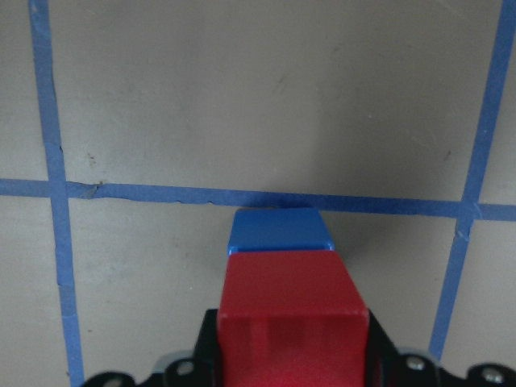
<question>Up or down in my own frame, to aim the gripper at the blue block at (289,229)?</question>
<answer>up</answer>
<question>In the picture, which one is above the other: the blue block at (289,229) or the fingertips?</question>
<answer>the blue block at (289,229)</answer>
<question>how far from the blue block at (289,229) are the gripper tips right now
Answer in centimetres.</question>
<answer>around 4.8 cm</answer>
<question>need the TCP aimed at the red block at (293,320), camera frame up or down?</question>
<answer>up</answer>
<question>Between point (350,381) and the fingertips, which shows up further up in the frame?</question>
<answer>the fingertips</answer>
